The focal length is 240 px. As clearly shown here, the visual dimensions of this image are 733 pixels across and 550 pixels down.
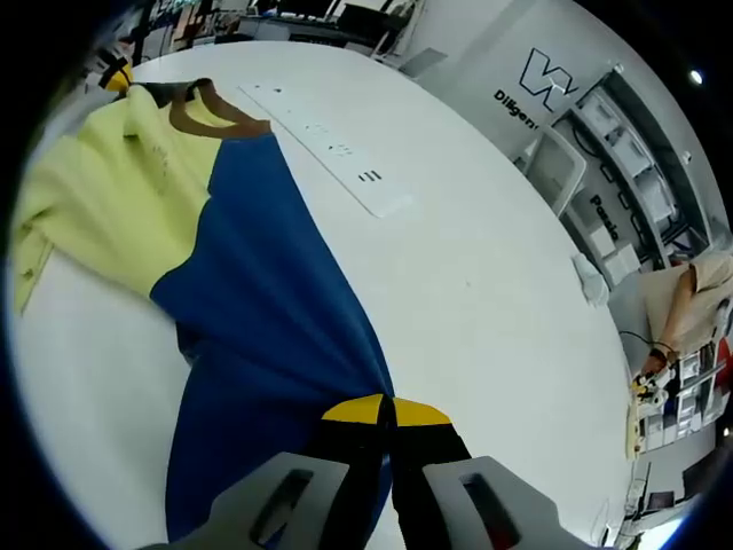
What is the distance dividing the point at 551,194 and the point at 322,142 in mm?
791

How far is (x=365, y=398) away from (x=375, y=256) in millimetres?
96

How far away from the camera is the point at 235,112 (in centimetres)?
16.3

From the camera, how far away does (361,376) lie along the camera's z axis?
11.7 centimetres

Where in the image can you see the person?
[687, 309]

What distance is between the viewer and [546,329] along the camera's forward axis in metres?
0.238

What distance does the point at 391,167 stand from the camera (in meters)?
0.227

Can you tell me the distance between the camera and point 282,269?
0.120m

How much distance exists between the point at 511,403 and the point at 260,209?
0.236 metres

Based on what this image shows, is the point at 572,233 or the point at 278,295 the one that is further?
the point at 572,233

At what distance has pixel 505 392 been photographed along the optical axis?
165mm

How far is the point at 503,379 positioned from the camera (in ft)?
0.556

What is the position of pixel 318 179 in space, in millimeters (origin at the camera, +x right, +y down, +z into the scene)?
(-48, -85, 174)

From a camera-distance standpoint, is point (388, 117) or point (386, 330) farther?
point (388, 117)

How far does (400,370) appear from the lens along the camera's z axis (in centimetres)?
13.5

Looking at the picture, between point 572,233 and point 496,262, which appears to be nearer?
point 496,262

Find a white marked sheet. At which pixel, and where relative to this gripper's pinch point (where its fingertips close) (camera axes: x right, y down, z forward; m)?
(332,155), offset (-0.054, -0.176, 0.068)

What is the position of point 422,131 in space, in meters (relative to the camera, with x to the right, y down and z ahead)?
(0.068, -0.250, 0.327)

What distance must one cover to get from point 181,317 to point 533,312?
307mm
